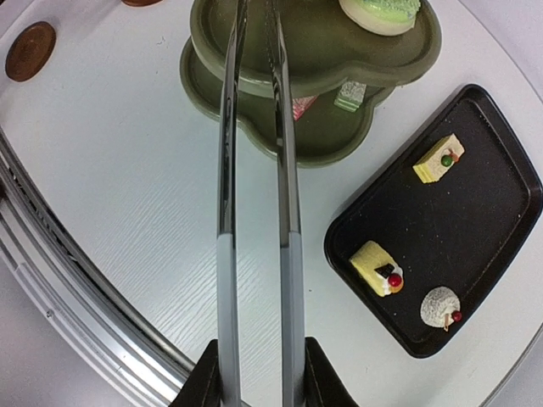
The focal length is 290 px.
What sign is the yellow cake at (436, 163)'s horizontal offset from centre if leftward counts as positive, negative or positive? negative
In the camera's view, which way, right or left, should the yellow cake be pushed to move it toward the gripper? left
